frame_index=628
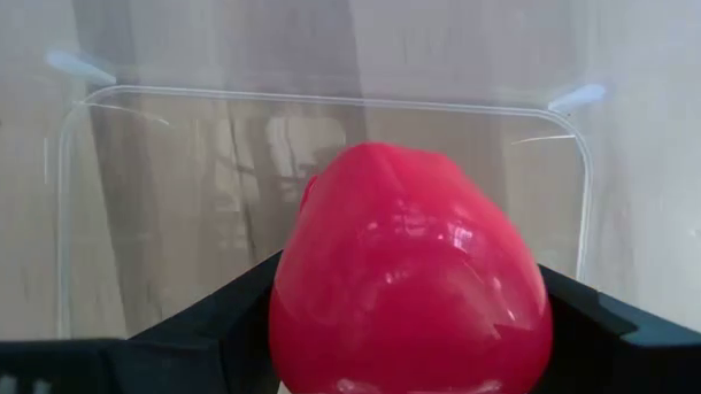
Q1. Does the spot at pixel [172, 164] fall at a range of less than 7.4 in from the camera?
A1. Yes.

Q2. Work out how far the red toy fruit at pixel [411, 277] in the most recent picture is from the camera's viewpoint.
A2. 2.5 in.

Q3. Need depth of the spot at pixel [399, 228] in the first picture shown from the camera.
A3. 2.6 in.

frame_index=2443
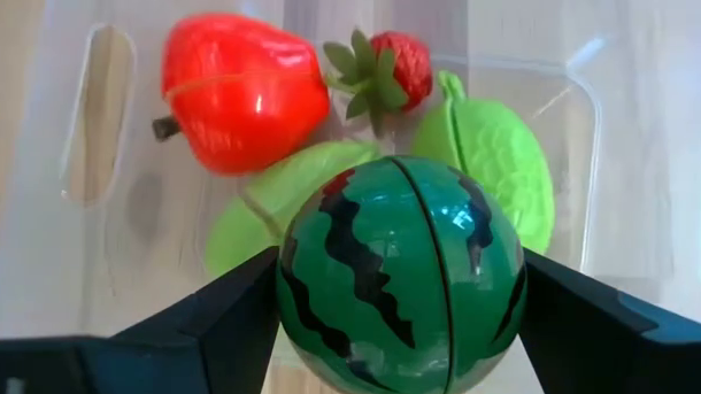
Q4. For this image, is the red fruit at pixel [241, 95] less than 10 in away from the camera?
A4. Yes.

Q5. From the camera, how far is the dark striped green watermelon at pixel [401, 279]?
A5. 2.8 in.

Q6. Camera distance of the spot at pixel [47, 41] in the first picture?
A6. 4.7 in.

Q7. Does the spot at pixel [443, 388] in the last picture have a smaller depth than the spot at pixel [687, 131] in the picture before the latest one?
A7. Yes.

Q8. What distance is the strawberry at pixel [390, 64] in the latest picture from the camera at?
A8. 5.4 in.

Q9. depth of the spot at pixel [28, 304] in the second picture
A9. 7.1 in.

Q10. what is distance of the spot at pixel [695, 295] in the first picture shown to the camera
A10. 5.0 in.

